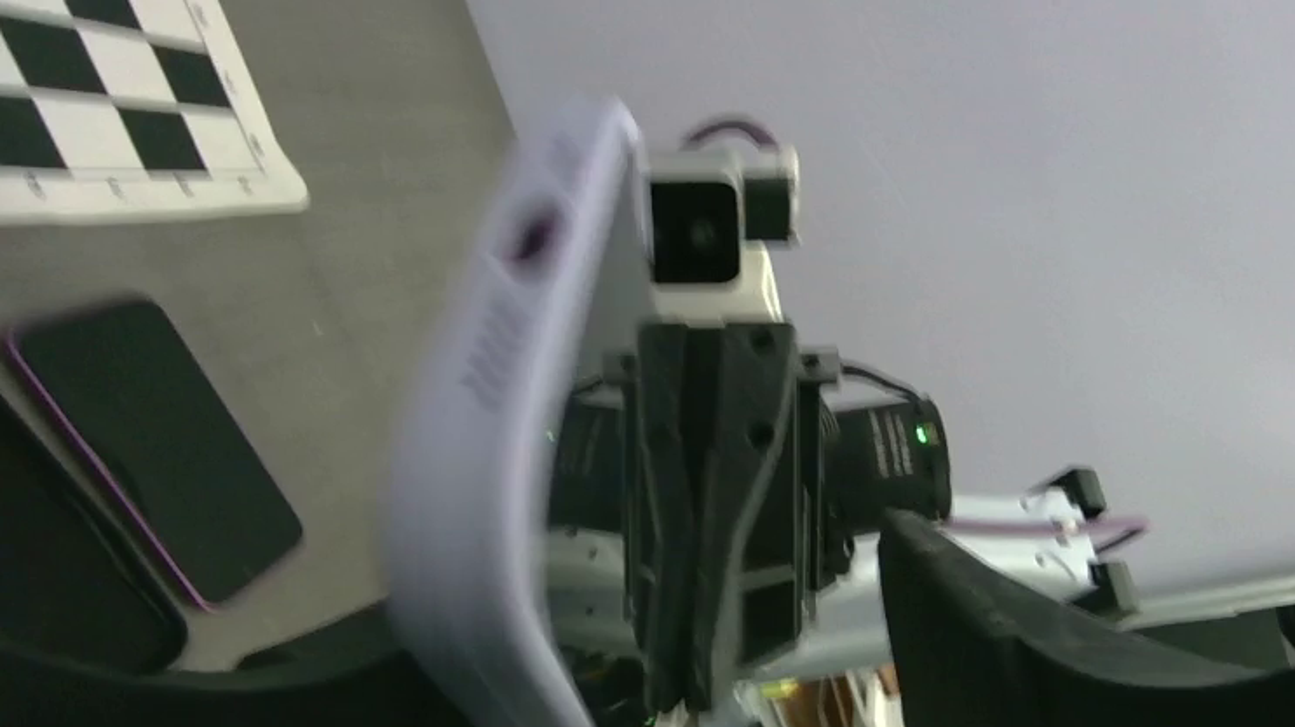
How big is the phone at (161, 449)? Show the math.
Actual span: about 14.3 cm
Endpoints: (70, 312), (248, 581)
Span in the image = sqrt((248 - 70)^2 + (581 - 312)^2) = 323 px
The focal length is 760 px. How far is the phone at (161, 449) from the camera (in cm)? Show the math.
Depth = focal length * actual span / span in the image = 760 * 14.3 / 323 = 33.6 cm
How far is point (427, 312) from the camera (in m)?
0.569
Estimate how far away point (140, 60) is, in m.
0.393
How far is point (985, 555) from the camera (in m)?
0.420
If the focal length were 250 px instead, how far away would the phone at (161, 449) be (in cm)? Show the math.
Depth = focal length * actual span / span in the image = 250 * 14.3 / 323 = 11.1 cm
